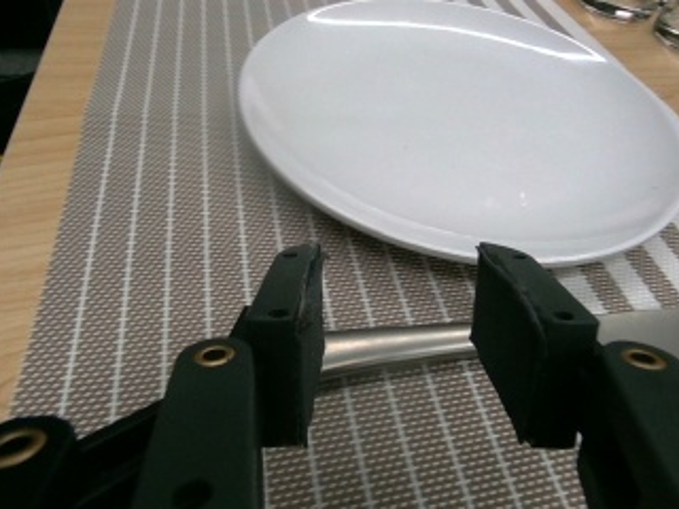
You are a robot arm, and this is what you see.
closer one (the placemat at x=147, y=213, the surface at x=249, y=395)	The surface at x=249, y=395.
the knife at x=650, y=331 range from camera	212 millimeters.
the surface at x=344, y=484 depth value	161 millimeters.
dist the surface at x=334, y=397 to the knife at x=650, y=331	154 millimeters.
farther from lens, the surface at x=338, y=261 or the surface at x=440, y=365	The surface at x=338, y=261.
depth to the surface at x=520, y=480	168 millimeters.
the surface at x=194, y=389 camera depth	64 millimeters.
